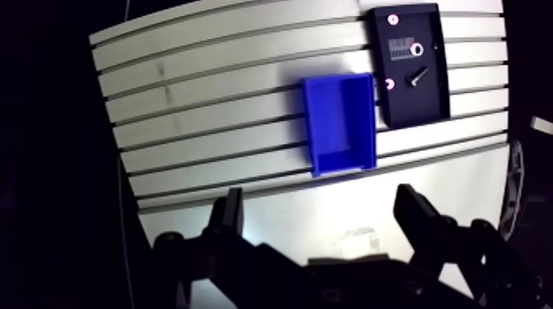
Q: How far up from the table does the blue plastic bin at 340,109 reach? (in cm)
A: I'd say 7.2 centimeters.
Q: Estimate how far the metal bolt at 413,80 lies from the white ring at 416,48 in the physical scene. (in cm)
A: I'd say 5.9 centimeters.
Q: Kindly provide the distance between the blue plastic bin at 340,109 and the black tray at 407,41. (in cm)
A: About 17.3 centimeters apart.
